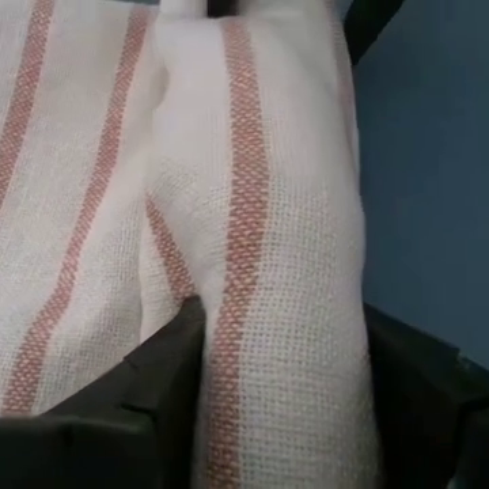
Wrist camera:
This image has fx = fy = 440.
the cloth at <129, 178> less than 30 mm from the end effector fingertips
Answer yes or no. no
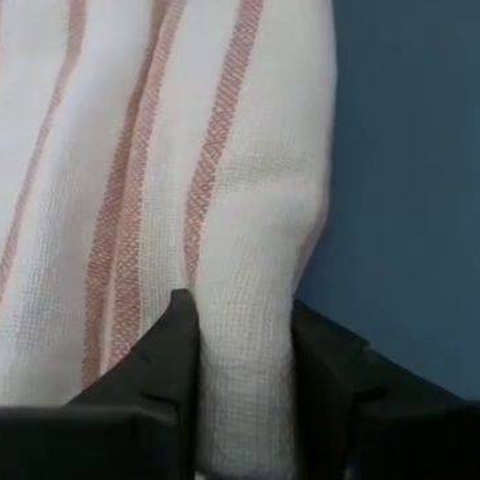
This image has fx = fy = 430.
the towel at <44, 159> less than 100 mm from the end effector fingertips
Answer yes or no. yes
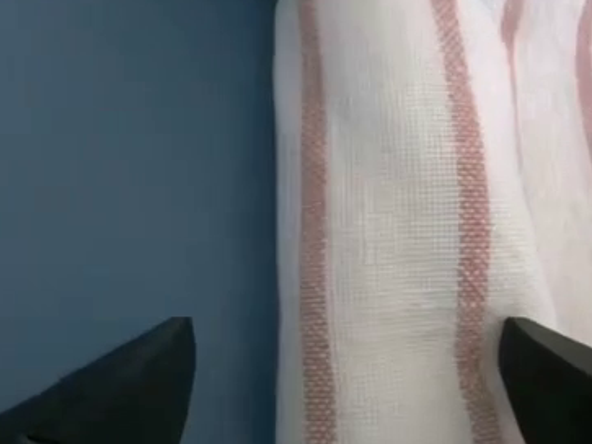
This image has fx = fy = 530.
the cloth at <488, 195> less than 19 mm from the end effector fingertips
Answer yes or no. no
